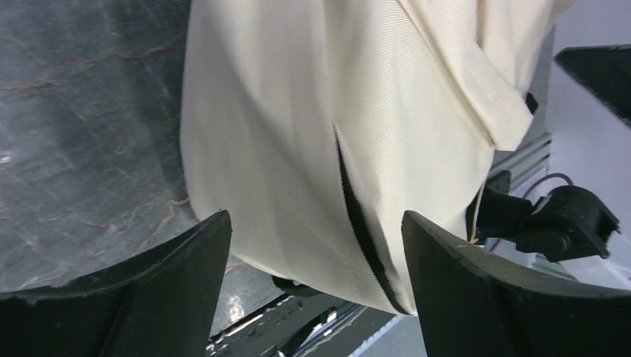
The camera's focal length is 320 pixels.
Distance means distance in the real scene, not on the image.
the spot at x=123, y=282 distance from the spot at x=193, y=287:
4 centimetres
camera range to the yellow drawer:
Not in frame
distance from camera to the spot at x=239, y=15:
13 centimetres
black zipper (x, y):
x=358, y=216
